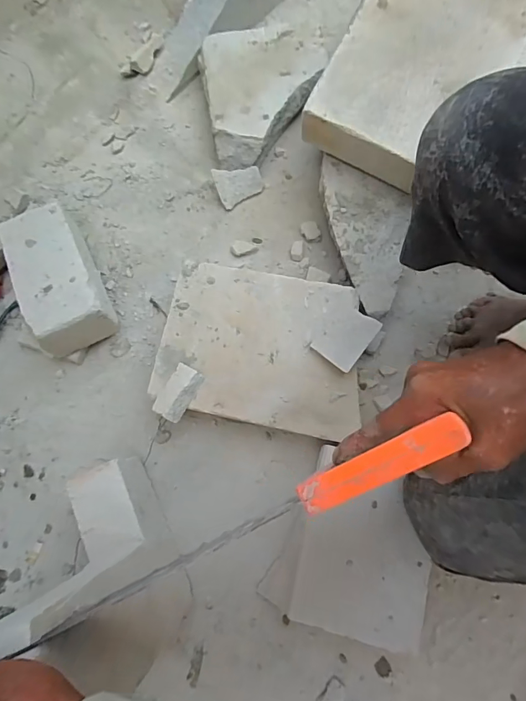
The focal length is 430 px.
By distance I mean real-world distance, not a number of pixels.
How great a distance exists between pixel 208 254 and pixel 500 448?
21.19 inches

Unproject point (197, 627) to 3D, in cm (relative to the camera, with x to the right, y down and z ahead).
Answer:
(-8.3, 35.2, 54.3)

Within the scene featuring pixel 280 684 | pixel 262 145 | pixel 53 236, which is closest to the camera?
pixel 280 684

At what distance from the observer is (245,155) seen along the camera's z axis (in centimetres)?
67.6

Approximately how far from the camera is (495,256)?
1.200 feet

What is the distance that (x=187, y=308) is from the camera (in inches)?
22.66

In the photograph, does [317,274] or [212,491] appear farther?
[317,274]

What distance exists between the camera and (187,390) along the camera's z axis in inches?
21.06

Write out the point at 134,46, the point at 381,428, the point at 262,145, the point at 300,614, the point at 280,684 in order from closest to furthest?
1. the point at 381,428
2. the point at 300,614
3. the point at 280,684
4. the point at 262,145
5. the point at 134,46

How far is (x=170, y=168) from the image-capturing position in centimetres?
72.6

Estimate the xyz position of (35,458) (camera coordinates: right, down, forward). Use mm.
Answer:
(-324, 154, 610)

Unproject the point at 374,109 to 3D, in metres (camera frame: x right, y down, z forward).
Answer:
(0.134, -0.289, 0.512)

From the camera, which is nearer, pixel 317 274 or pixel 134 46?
pixel 317 274

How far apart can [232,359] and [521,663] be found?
20.40 inches

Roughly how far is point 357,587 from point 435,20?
0.67 metres

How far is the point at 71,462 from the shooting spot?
61.2cm

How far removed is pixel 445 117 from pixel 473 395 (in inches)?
8.49

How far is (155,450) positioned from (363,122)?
0.50 m

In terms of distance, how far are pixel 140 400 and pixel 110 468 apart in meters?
0.13

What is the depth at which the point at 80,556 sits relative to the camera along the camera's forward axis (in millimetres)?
563

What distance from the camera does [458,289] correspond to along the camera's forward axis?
25.35 inches

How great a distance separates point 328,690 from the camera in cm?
51.9
